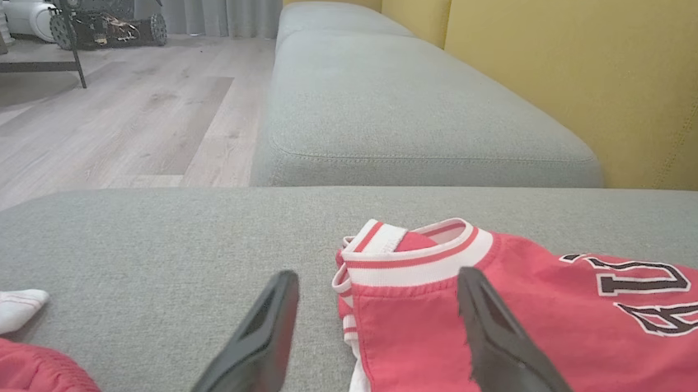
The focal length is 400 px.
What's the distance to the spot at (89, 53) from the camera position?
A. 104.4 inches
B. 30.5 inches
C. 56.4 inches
A.
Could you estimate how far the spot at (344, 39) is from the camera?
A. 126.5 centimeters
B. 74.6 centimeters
A.
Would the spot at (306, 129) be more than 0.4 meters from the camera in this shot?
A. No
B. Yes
B.
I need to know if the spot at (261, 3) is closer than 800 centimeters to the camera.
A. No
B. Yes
B.
